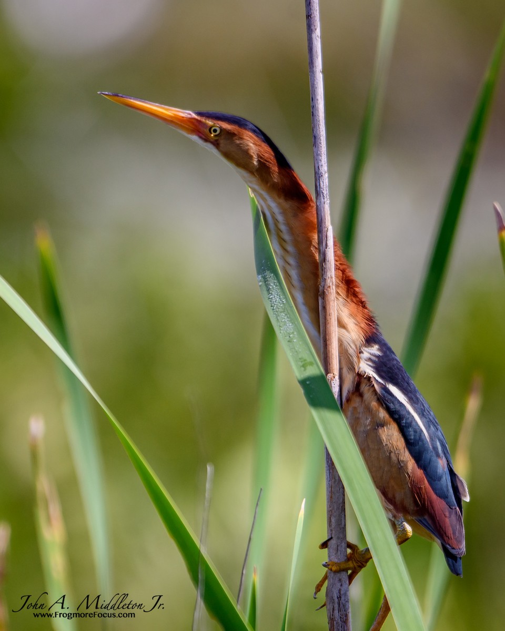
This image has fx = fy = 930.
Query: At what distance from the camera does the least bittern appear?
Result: 41.5 cm
